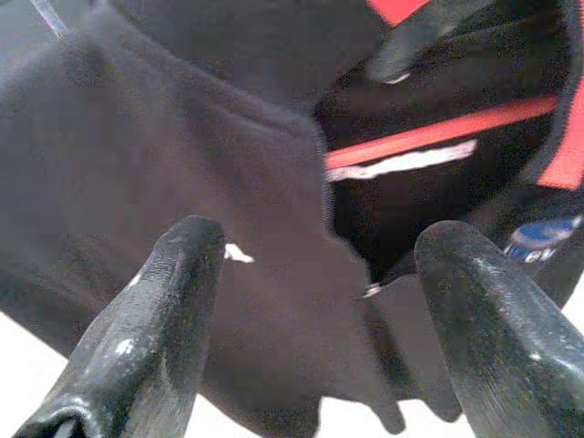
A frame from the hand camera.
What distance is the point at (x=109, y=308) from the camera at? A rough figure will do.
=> 64 mm
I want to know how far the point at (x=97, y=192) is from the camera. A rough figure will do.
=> 170 mm
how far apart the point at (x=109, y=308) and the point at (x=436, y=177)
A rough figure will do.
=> 151 mm
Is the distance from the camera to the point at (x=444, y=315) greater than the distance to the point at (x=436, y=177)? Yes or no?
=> No
